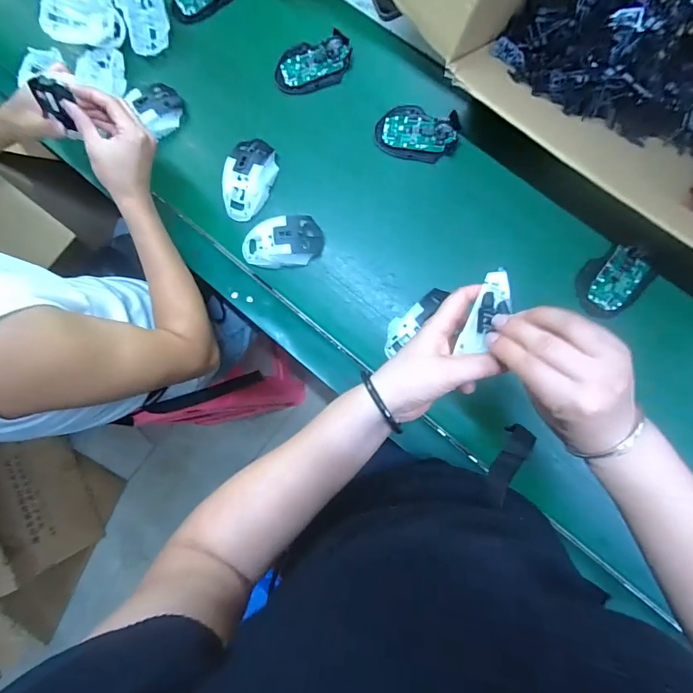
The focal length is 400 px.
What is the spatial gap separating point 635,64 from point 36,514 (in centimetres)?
167.1

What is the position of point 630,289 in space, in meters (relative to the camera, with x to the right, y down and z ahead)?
(0.364, -0.073, 0.508)

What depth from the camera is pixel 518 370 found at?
0.275 m

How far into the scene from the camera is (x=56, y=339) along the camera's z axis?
39.8cm

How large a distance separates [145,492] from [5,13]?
1.298 m

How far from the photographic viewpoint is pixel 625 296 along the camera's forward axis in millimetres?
507

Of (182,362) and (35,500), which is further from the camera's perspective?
(35,500)

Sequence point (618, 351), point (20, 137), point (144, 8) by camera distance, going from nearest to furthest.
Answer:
point (618, 351), point (20, 137), point (144, 8)

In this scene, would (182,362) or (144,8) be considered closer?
(182,362)

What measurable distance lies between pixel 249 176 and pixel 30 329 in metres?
0.334

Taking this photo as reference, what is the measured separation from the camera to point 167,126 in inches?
23.85

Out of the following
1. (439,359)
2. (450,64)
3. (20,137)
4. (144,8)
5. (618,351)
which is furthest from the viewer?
(144,8)

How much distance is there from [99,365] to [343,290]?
0.316 metres

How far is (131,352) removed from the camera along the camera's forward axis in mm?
472

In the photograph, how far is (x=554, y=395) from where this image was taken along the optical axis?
25.9 cm

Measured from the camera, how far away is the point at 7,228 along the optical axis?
2.139ft

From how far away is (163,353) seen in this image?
50.9 centimetres

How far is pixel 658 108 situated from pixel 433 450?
1.649 ft

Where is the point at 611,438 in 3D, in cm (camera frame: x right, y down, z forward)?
(18.6, 6.5, 27.9)

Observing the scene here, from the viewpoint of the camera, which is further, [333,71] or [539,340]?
[333,71]

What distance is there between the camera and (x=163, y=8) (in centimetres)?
61.2

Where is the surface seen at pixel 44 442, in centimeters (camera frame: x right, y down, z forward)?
(-102.7, 32.7, 134.9)

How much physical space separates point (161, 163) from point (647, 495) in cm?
72.8
